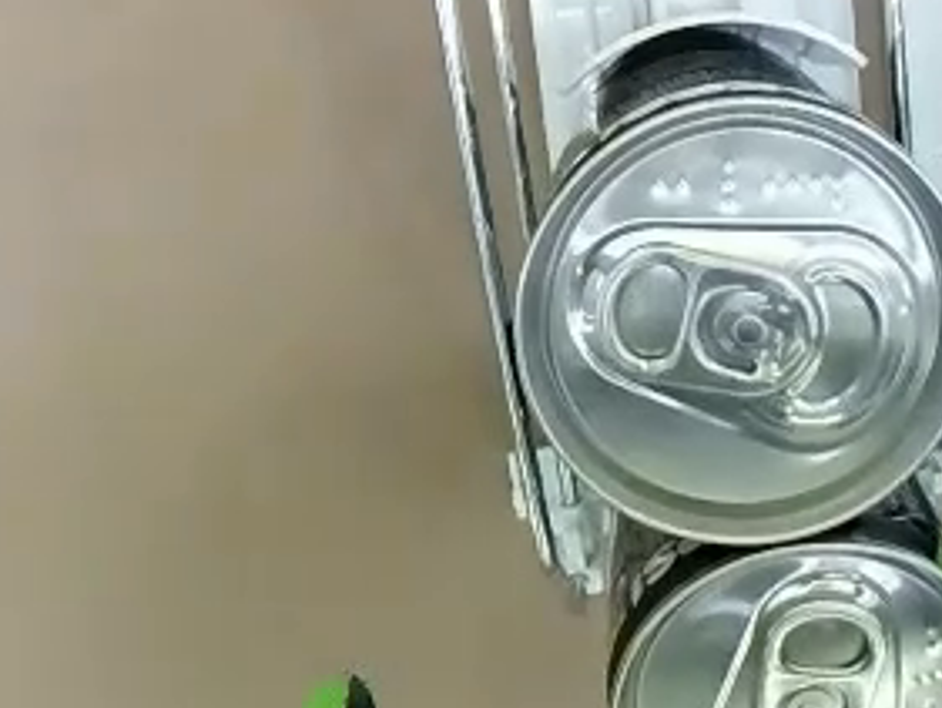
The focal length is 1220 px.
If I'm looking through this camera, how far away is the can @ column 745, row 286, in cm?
13.1 cm
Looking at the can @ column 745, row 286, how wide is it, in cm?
5.2 cm
